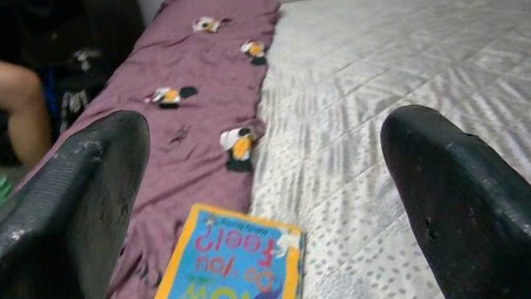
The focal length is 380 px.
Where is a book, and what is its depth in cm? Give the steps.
Position in the image: (228, 268)
Edges: (168, 266), (301, 270)
Apparent size = √((301 - 168)² + (270 - 266)²) = 133 px
Real size ≈ 16.6 cm
Depth = focal length × real size / apparent size = 380 × 16.6 / 133 = 47.4 cm
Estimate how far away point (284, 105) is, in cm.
82.0
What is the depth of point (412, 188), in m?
0.087
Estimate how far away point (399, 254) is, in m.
0.466
